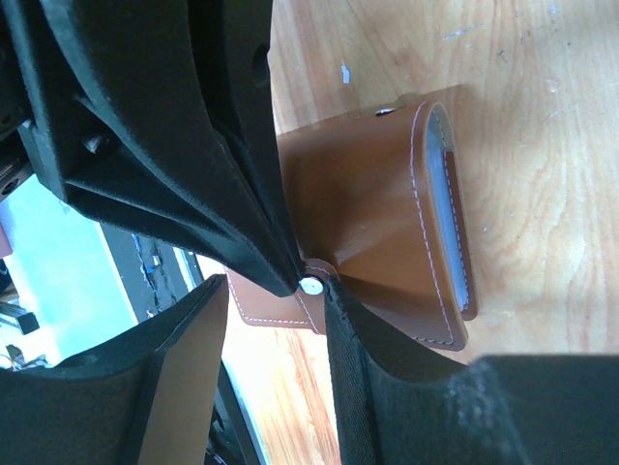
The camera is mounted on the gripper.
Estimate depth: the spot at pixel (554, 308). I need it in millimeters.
128 millimeters
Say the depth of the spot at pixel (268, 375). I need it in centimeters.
24.3 centimeters
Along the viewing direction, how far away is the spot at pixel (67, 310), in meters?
0.481 meters
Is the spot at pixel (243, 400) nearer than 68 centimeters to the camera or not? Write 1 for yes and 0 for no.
1
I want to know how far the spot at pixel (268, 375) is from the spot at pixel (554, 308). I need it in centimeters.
16.3 centimeters
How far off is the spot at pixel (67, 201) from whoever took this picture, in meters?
0.117 meters
